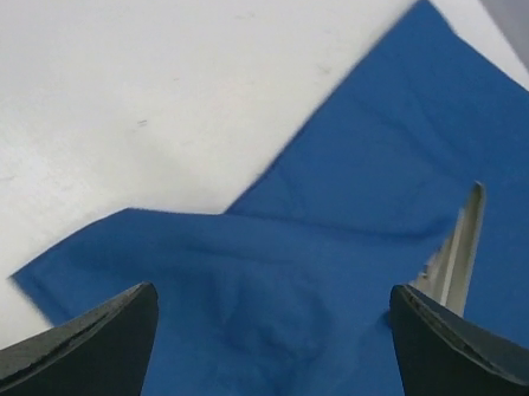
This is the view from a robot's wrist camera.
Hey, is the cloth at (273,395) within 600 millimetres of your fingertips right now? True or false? true
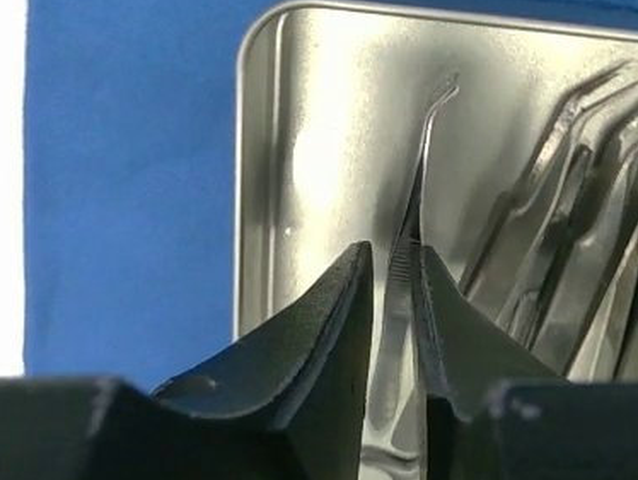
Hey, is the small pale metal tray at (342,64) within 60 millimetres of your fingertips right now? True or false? true
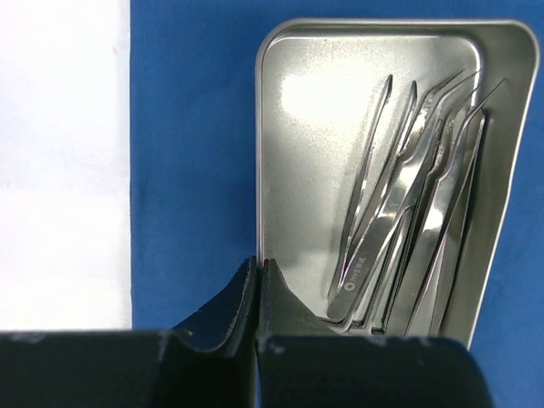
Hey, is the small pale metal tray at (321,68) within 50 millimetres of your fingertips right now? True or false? false
